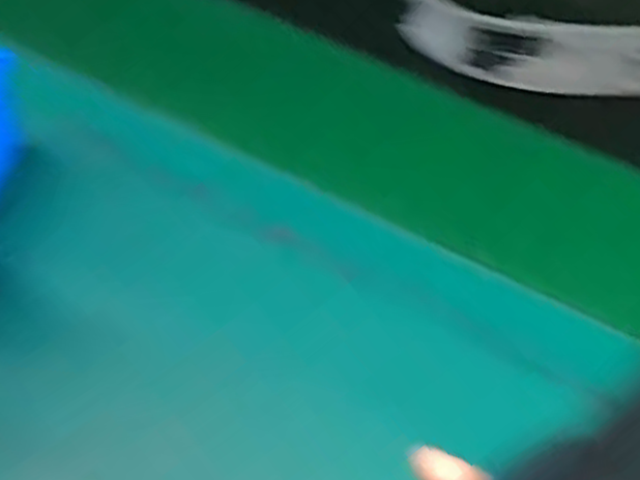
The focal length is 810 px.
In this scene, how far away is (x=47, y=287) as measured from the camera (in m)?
0.472

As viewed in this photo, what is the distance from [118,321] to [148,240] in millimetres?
50

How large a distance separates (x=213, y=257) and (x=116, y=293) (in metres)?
0.062

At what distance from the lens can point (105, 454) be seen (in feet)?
1.676

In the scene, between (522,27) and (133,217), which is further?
(522,27)

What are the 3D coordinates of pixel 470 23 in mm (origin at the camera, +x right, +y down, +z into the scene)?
(108, -155, 572)

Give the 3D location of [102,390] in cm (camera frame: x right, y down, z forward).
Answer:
(-13.1, 9.0, 49.9)

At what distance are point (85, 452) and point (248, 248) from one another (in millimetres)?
157

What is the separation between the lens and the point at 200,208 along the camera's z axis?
0.505 m

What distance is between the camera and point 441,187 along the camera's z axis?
70.6 cm

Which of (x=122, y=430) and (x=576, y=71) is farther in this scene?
(x=576, y=71)

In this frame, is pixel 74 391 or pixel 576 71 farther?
pixel 576 71

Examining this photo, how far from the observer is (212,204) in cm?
50.7

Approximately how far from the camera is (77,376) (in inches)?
19.24

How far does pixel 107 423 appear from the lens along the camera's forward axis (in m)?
0.507

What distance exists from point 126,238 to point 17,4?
788mm

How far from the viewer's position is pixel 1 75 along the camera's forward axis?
1.565 feet

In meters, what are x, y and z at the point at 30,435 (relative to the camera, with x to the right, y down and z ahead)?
(-0.169, 0.114, 0.490)

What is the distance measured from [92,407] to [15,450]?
49 millimetres

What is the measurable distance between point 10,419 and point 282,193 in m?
0.207

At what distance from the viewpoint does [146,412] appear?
1.686ft
